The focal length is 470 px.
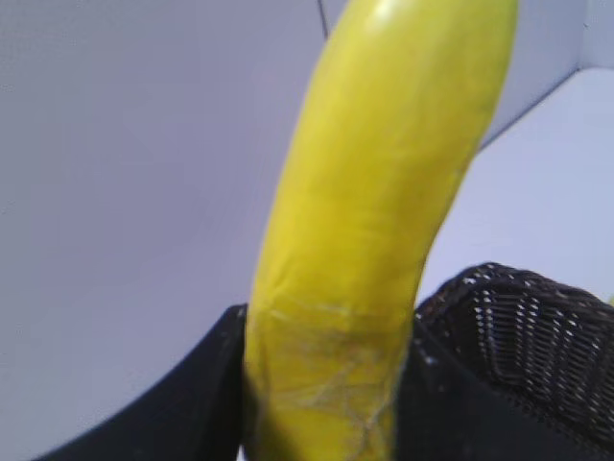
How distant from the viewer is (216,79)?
1.232 feet

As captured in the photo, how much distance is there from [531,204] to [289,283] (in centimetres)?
42.4

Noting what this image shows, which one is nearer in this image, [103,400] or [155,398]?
[155,398]

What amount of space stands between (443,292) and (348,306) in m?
0.235

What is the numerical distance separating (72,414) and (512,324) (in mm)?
345

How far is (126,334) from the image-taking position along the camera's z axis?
1.313ft

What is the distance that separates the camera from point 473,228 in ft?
1.464

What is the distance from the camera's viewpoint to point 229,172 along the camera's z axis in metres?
0.409

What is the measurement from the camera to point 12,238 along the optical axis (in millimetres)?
319

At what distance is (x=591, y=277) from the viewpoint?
38.2 centimetres

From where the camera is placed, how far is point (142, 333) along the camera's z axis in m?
0.408

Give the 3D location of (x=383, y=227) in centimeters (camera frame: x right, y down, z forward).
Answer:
(1.4, 0.2, 8.6)

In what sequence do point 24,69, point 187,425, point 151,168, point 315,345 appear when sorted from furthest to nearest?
1. point 151,168
2. point 24,69
3. point 315,345
4. point 187,425

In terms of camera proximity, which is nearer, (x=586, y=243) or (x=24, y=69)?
(x=24, y=69)

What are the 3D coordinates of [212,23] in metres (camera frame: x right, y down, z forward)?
(-0.071, -0.144, 0.358)

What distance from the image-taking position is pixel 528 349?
308 millimetres

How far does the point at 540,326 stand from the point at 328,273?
25.7 cm

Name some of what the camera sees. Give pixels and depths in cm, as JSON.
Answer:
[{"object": "banana", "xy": [374, 231], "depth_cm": 8.6}]
